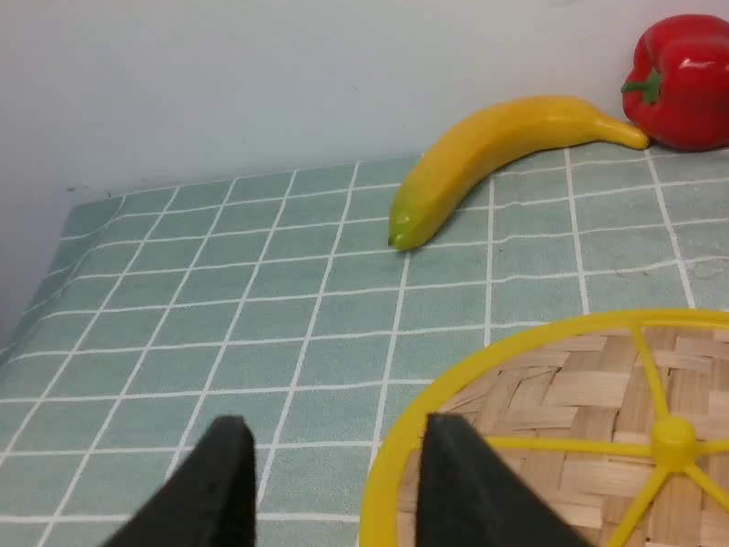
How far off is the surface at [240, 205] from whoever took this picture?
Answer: 0.579 m.
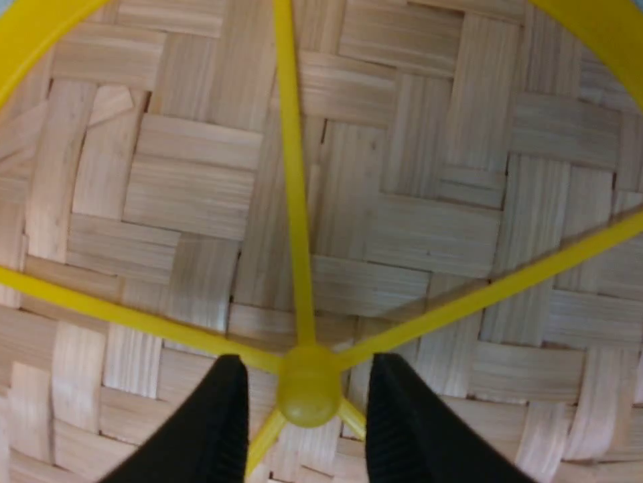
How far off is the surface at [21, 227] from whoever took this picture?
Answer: 0.145 m.
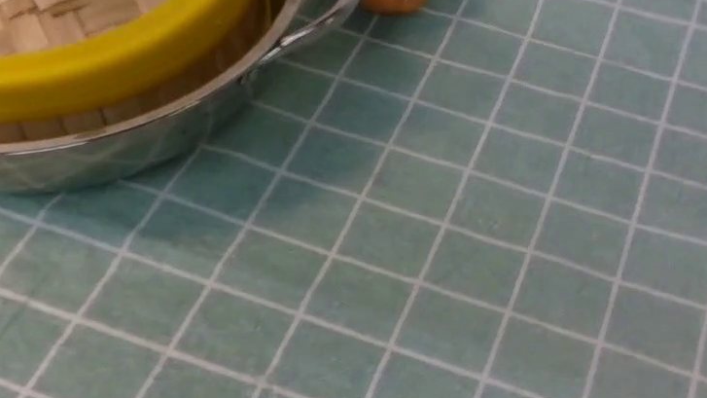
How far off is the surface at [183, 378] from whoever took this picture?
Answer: 0.417 m.
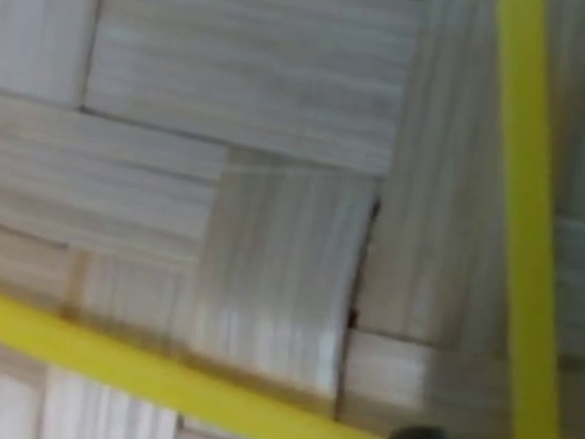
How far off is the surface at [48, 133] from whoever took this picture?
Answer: 0.123 m.
